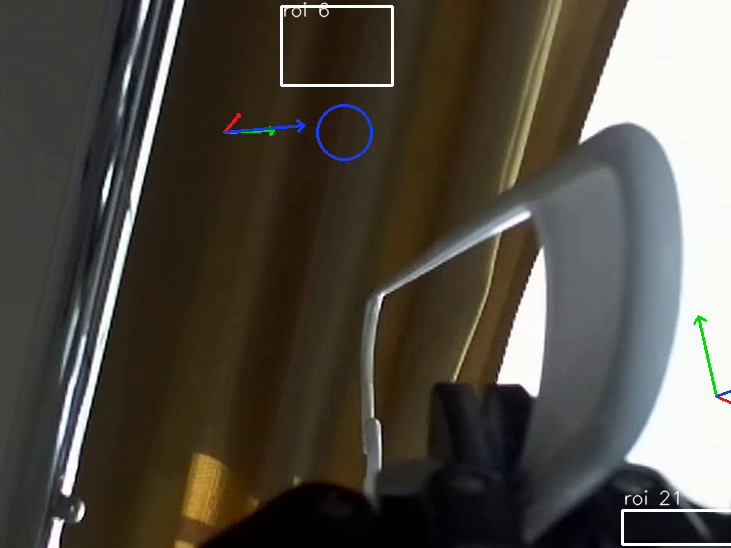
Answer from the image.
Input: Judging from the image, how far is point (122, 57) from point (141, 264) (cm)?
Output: roughly 83.6cm
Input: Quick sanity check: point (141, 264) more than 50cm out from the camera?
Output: yep
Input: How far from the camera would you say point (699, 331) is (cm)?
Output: roughly 117.0cm
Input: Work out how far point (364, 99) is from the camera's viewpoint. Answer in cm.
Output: roughly 106.8cm
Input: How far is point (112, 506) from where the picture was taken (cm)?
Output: roughly 118.0cm
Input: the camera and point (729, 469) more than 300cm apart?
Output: nope
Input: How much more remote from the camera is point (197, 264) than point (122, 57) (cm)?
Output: roughly 79.0cm
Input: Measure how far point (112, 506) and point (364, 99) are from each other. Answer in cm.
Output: roughly 60.8cm
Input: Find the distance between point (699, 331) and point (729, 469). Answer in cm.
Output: roughly 17.7cm
